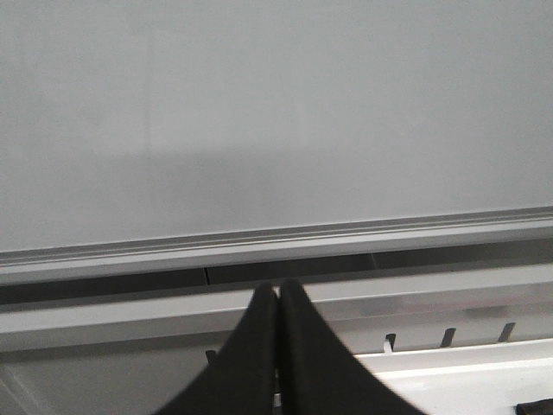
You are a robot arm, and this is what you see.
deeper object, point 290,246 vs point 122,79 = point 290,246
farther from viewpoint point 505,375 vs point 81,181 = point 505,375
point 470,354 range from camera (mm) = 300
